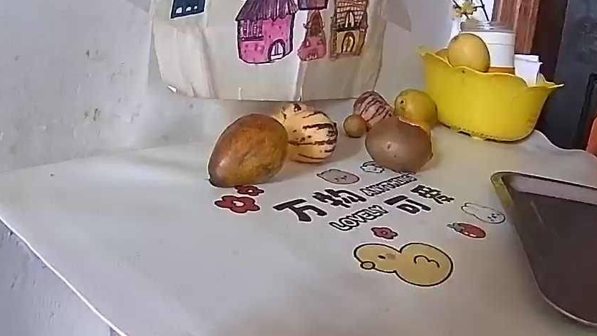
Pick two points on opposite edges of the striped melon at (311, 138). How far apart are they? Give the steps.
Actual span ~ 5.8 cm
Edges: (299, 103), (319, 161)
Span in the image = sqrt((319 - 299)**2 + (161 - 103)**2) = 61 px
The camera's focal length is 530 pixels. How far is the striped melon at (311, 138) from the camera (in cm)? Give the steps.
Depth = focal length * actual span / span in the image = 530 * 5.8 / 61 = 50.4 cm
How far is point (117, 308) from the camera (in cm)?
24.7
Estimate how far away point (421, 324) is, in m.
0.27
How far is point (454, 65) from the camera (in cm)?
63.7
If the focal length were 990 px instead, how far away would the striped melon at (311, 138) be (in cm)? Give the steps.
Depth = focal length * actual span / span in the image = 990 * 5.8 / 61 = 94.1 cm
